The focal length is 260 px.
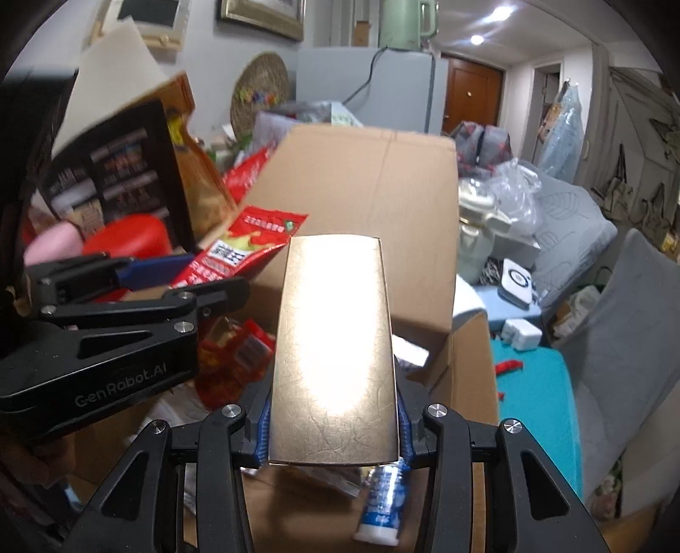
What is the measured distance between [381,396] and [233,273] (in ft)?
0.33

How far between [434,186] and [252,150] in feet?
1.20

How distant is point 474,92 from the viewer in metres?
2.28

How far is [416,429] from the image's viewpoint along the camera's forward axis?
0.07m

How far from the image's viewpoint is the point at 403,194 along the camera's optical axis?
243 millimetres

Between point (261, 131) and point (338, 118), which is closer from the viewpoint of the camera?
point (261, 131)

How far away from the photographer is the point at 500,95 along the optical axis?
2.15 m

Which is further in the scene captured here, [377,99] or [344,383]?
[377,99]

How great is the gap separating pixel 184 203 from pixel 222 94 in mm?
493

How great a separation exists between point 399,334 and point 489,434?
0.470 ft

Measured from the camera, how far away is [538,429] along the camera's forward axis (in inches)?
7.47

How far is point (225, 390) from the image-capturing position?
7.56 inches

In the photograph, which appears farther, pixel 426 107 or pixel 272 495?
pixel 426 107

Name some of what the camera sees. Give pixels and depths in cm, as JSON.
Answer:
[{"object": "blue-and-white tube", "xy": [381, 506], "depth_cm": 13.3}, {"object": "cardboard box", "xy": [374, 192], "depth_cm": 24.8}, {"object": "shiny gold box", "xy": [334, 345], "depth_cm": 9.5}, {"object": "fridge", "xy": [366, 89], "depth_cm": 64.4}]

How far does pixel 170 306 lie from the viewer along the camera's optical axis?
0.276 feet

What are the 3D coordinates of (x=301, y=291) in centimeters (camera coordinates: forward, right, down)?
(10.8, -1.4, 0.0)

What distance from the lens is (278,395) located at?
0.280ft

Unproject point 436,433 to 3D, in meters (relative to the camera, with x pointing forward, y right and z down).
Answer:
(0.069, 0.032, 0.044)
